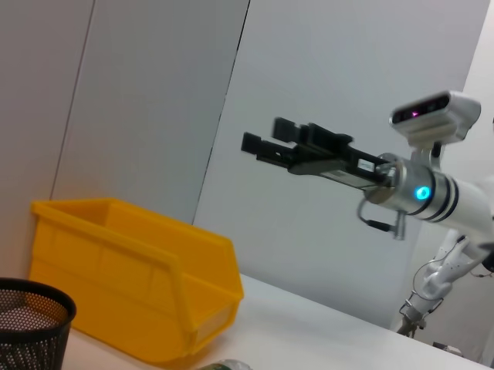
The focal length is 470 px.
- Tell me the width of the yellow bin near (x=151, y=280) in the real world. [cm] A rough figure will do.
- around 24 cm
